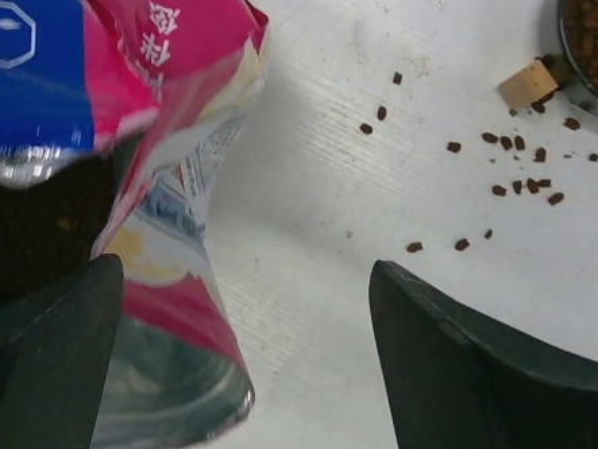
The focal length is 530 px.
### The spot at (247,308) vs the spot at (62,405): how much deeper into the scene is the first, in cm? A rough figure will do. Leave out the unit.
29

### Based on this photo, what's the distance between the spot at (62,405) and the spot at (396,46), in cm? A rough figure will do. Leave out the unit.
33

### Tell me the distance between the camera and the spot at (16,132). Report lengths in cm. A rough figure will do. Leave out the unit.
11

### What depth does the camera see the spot at (142,349) at, in cm? A rough figure will do. Leave out the unit.
17

### Give me the depth of the spot at (513,305). Report lengths in cm. A rough figure will do. Leave out the unit.
38

### I'm checking: the spot at (582,301) further than 80 cm from the camera? Write 1 for yes and 0 for no.
0

### How much distance lies between the spot at (16,132) and the spot at (582,301), point to point, in cm? A rough figure will do. Leave out the unit.
37

### Give me the depth of the spot at (396,46). Report lengths in cm. A rough figure will do. Leave out the unit.
37

